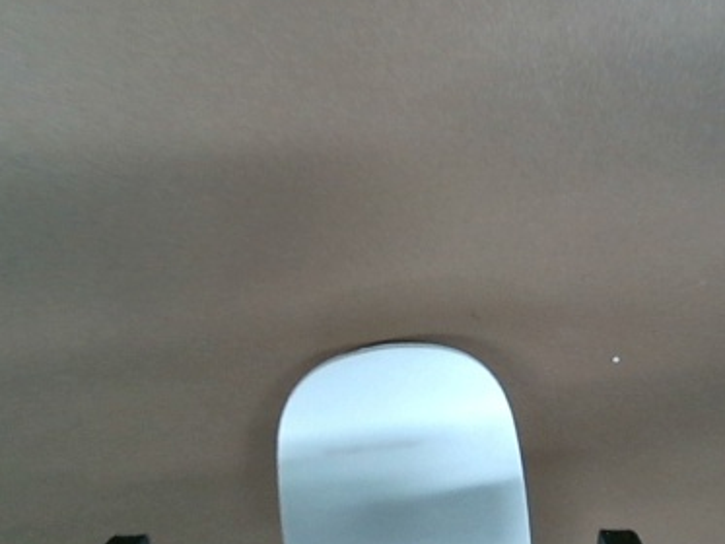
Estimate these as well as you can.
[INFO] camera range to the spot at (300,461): 0.186 meters
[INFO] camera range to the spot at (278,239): 0.179 meters
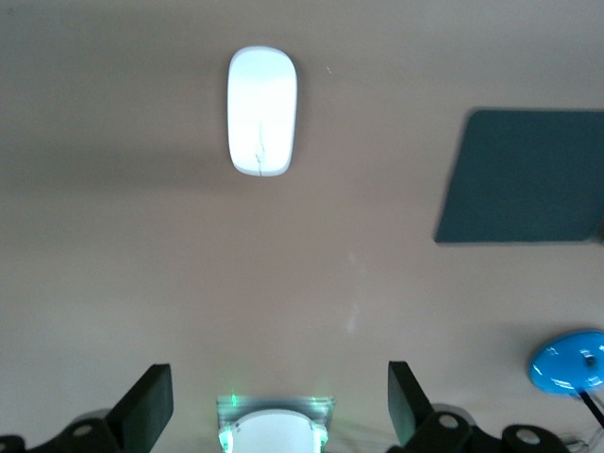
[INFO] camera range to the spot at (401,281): 0.481 meters
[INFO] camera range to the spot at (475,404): 0.677 meters
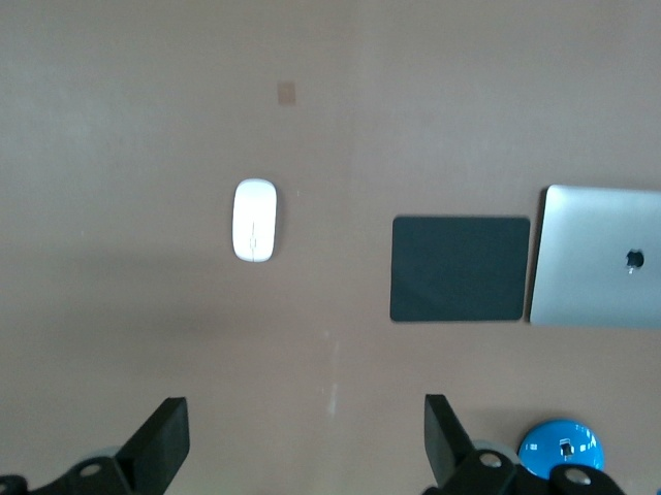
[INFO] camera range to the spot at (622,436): 0.671 meters
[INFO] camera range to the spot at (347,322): 0.606 meters
